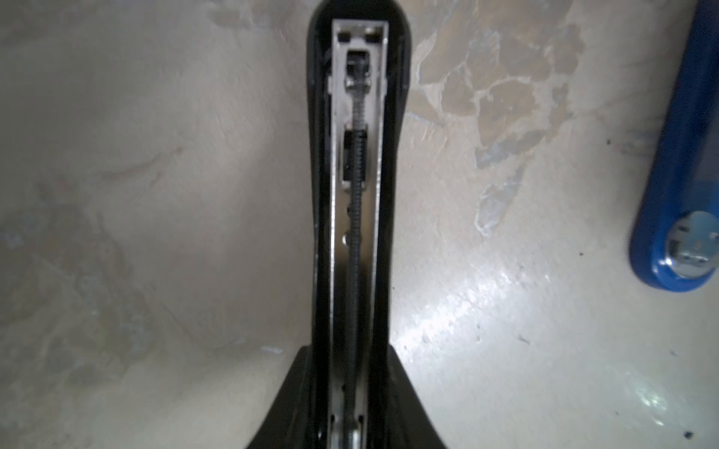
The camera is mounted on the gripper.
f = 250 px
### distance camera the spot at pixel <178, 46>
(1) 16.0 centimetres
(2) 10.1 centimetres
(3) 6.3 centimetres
2

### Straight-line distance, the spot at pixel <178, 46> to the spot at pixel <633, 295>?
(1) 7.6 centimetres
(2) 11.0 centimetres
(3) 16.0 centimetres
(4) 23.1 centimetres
4

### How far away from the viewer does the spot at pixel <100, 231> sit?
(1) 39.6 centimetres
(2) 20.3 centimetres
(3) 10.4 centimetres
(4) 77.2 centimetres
3

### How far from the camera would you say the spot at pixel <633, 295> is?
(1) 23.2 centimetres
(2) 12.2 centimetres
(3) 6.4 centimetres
2

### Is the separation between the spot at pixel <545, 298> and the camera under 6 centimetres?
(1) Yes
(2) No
2

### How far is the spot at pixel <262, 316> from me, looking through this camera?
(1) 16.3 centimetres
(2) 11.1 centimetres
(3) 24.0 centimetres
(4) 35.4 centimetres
2

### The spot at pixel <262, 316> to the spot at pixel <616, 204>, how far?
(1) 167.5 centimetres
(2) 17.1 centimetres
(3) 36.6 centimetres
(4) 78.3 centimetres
2

